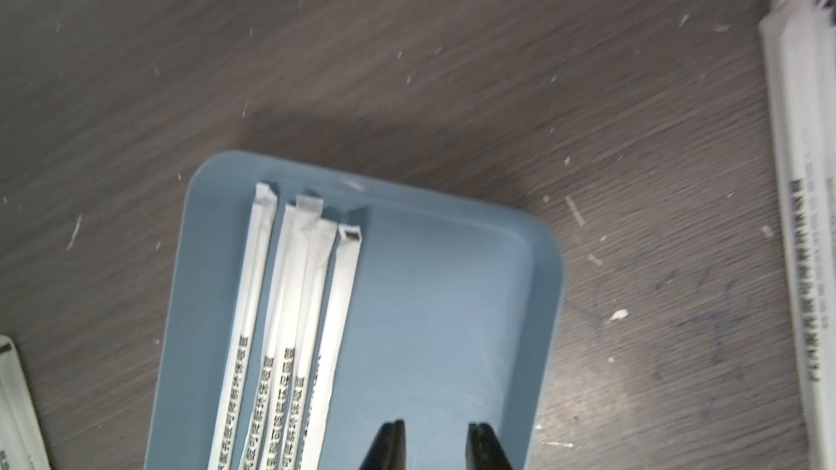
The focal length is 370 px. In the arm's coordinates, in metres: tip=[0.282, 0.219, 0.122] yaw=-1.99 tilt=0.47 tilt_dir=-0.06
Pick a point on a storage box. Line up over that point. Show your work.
Storage box: pixel (447, 296)
Going straight down, the gripper lands at: (484, 323)
Offset right in the image ≈ -0.021 m
Offset up in the image ≈ 0.013 m
Image right, in the arm's axes = (cos(yaw), sin(yaw)) = (cos(-1.99), sin(-1.99)) = (-0.407, -0.913)
Image up, in the arm's axes = (-sin(yaw), cos(yaw)) = (0.913, -0.407)
Move = offset right × image right + offset up × image up = -0.021 × (-0.407, -0.913) + 0.013 × (0.913, -0.407) = (0.020, 0.014) m
Target = tip + move = (0.282, 0.219) + (0.020, 0.014) = (0.302, 0.233) m
Length of the move = √(0.020² + 0.014²) = 0.024 m
Lined up already (within 0.02 m)? 0.024 ≥ 0.02, so no
